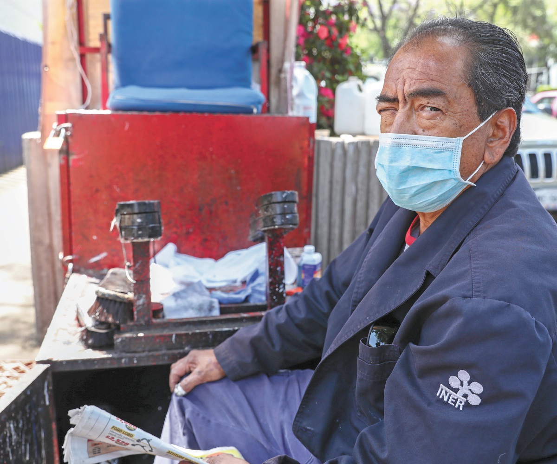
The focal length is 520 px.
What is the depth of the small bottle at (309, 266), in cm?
256.1
